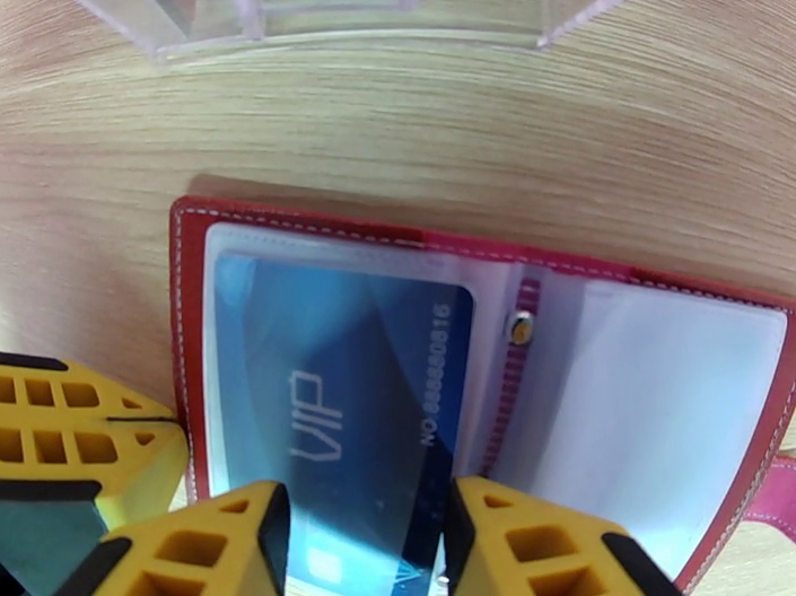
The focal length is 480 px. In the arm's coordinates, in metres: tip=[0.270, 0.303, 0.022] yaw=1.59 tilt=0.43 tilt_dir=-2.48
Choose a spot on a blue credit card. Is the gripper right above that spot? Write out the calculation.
Blue credit card: at (346, 385)
Where the gripper would land: (370, 499)
Error right in the image ≈ -0.005 m
Error up in the image ≈ 0.026 m
Image right, in the arm's axes = (cos(yaw), sin(yaw)) = (cos(1.59), sin(1.59)) = (-0.019, 1.000)
Image up, in the arm's axes = (-sin(yaw), cos(yaw)) = (-1.000, -0.019)
Move = error right * image right + error up * image up = -0.005 * (-0.019, 1.000) + 0.026 * (-1.000, -0.019) = (-0.026, -0.005) m
Target = tip + move = (0.270, 0.303) + (-0.026, -0.005) = (0.244, 0.298) m
Distance to move = sqrt((-0.026)^2 + (-0.005)^2) = 0.026 m
Lined up (within 0.02 m)? 0.026 >= 0.02, so no
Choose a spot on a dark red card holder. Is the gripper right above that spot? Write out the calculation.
Dark red card holder: at (189, 361)
Where the gripper would land: (370, 499)
Error right in the image ≈ -0.048 m
Error up in the image ≈ 0.023 m
Image right, in the arm's axes = (cos(yaw), sin(yaw)) = (cos(1.59), sin(1.59)) = (-0.019, 1.000)
Image up, in the arm's axes = (-sin(yaw), cos(yaw)) = (-1.000, -0.019)
Move = error right * image right + error up * image up = -0.048 * (-0.019, 1.000) + 0.023 * (-1.000, -0.019) = (-0.022, -0.048) m
Target = tip + move = (0.270, 0.303) + (-0.022, -0.048) = (0.248, 0.255) m
Distance to move = sqrt((-0.022)^2 + (-0.048)^2) = 0.053 m
Lined up (within 0.02 m)? 0.053 >= 0.02, so no
